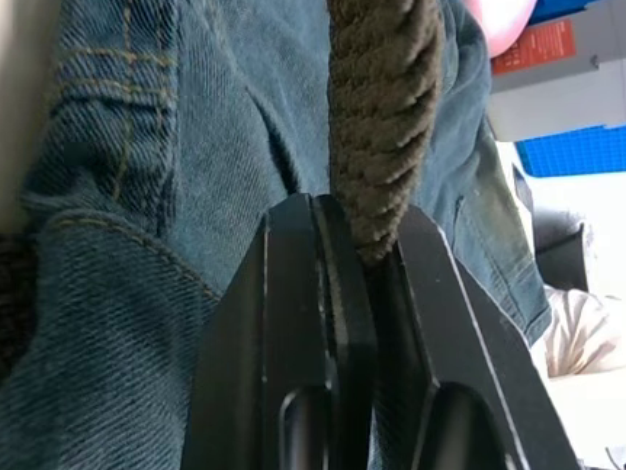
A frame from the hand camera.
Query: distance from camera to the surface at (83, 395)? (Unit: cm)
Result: 8.5 centimeters
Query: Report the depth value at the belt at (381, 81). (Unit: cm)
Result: 6.4 centimeters
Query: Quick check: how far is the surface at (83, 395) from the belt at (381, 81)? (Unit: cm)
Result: 6.3 centimeters
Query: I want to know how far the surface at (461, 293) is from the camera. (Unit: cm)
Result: 6.8 centimeters
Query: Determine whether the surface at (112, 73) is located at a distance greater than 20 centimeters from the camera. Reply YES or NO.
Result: NO
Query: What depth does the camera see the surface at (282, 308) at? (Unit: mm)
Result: 63 millimeters
